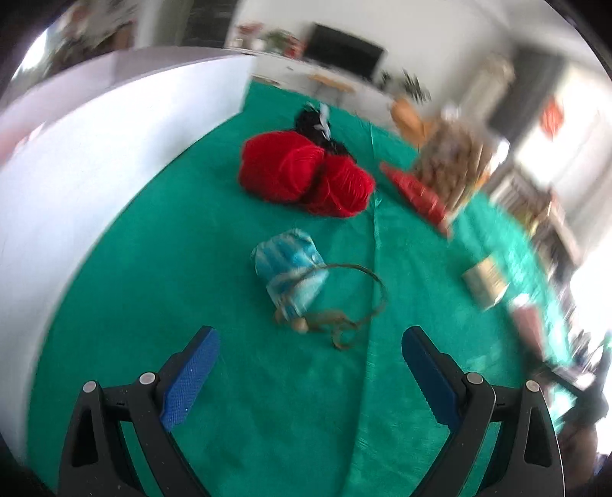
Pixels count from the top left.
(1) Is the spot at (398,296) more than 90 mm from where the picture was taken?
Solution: Yes.
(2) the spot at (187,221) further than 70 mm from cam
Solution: Yes.
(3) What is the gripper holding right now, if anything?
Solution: The gripper is open and isn't holding anything.
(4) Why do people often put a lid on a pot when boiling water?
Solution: A lid traps heat and steam, so the water boils faster.
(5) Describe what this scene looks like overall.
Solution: A table covered in green cloth holds several small items, including bundles of red yarn, a small blue and white item with a brown cord, and a clear container of brown items. The two dark jaws of a gripper are in the foreground, and a white curved surface runs along the left. A bright room with a dark screen is blurred in the background.
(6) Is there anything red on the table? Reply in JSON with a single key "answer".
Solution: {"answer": "yes"}
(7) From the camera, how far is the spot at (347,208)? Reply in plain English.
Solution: 192 mm, roughly.
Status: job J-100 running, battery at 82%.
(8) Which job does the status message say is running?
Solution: Job J-100
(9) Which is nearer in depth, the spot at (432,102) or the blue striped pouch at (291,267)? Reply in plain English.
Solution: The blue striped pouch at (291,267) is closer.
